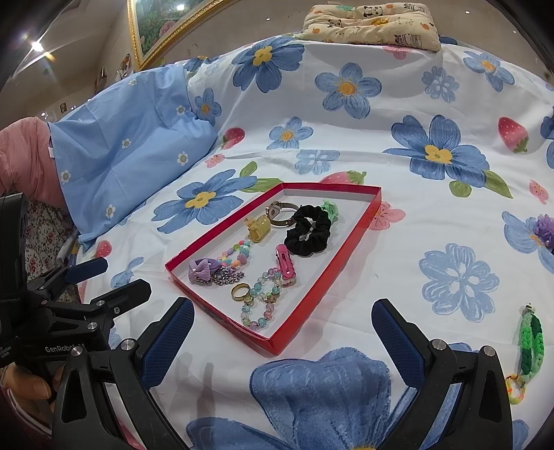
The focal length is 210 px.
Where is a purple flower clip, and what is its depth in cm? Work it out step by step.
Pixel: (200, 269)
Endpoints: (203, 258), (205, 281)
Size in pixels = √((205 - 203)² + (281 - 258)²) = 23 px
Actual size ≈ 2.9 cm
Depth = focal length × actual size / size in pixels = 210 × 2.9 / 23 = 26.5 cm
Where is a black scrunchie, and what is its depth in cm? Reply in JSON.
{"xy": [316, 242], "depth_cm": 26.1}
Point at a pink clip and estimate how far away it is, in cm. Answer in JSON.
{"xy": [285, 266], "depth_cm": 24.2}
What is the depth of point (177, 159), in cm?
65.4
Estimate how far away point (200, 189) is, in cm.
55.3
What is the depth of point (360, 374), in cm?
11.3
